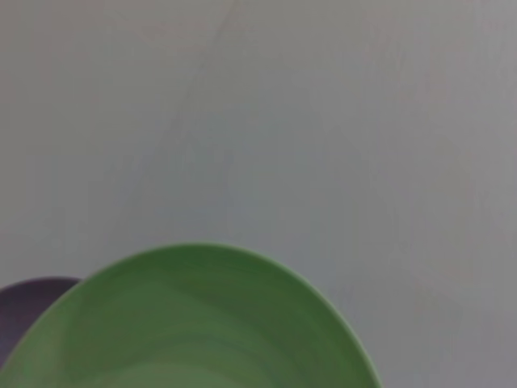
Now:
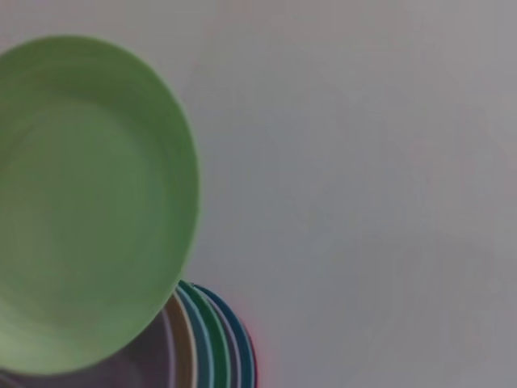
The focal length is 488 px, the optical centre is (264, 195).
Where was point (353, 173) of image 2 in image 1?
[341, 217]
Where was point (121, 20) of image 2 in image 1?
[121, 43]
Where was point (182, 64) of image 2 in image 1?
[180, 93]
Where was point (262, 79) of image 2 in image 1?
[258, 116]
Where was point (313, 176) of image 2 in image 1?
[302, 217]
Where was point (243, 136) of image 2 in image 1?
[236, 170]
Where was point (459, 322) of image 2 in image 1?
[434, 372]
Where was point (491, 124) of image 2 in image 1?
[473, 183]
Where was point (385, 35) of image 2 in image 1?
[379, 88]
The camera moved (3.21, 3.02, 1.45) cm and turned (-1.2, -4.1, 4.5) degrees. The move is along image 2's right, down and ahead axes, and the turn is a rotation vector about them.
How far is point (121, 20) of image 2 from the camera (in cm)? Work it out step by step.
Same point in image 1: (121, 43)
Lens distortion: small
With the camera's turn undone = (121, 43) rotated by (1.2, 4.1, -4.5) degrees = (146, 45)
Disparity in x = 146 - 121 = 25 px
Pixels from centre = 146 - 264 = -118 px
Depth = (focal length × move right - pixels from centre × move ahead) / disparity = (488 × 3.21 - (-118) × 1.45) / 25 = (1566.48 - (-171.1)) / 25 = 1737.58 / 25 = 69.5 cm
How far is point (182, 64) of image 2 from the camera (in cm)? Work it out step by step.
Same point in image 1: (180, 93)
Lens distortion: small
With the camera's turn undone = (180, 93) rotated by (1.2, 4.1, -4.5) degrees = (207, 89)
Disparity in x = 207 - 182 = 25 px
Pixels from centre = 207 - 264 = -57 px
Depth = (focal length × move right - pixels from centre × move ahead) / disparity = (488 × 3.21 - (-57) × 1.45) / 25 = (1566.48 - (-82.65)) / 25 = 1649.13 / 25 = 66.0 cm
